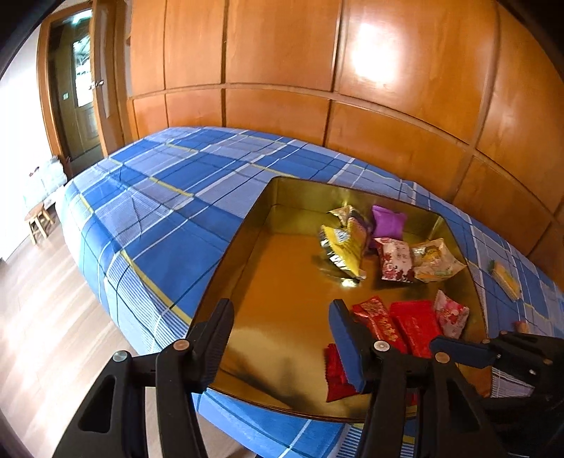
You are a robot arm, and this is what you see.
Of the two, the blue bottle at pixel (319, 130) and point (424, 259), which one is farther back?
I don't see any blue bottle in this image.
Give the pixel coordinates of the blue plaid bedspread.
(158, 204)
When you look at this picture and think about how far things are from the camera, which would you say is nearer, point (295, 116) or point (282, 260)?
point (282, 260)
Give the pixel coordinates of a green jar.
I can't see the green jar here.
